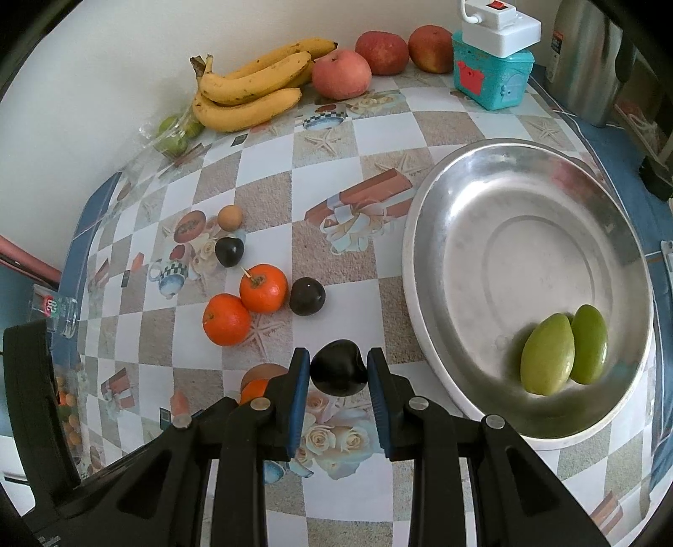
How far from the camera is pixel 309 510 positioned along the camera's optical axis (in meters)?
0.144

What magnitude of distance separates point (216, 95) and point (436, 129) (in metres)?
0.282

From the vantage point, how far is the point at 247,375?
190 mm

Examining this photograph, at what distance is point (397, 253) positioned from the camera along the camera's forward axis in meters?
0.189

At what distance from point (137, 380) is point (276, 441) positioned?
0.268m

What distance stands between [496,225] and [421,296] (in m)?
0.099

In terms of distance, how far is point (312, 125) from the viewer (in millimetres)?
253

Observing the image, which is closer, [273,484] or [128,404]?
[273,484]

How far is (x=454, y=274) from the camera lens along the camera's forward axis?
172 millimetres

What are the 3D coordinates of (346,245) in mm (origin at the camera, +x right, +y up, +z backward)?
(9, 34, -201)

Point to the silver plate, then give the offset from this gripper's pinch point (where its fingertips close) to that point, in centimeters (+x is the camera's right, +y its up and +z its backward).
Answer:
(421, 253), offset (5.4, 6.0, -3.0)

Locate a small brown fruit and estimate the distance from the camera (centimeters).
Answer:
[230, 217], 21.9 centimeters

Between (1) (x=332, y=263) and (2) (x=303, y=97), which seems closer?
(1) (x=332, y=263)

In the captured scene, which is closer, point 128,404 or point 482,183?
point 482,183

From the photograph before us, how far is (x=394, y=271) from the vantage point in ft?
0.609

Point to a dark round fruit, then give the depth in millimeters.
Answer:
(339, 368), 112 millimeters

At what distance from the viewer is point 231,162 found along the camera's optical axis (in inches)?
10.57

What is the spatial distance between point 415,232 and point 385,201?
2.37 inches

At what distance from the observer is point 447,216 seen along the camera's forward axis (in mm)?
177

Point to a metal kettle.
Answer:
[589,59]

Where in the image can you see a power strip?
[506, 33]

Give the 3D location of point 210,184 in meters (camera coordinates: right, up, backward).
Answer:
(-0.151, 0.127, -0.268)
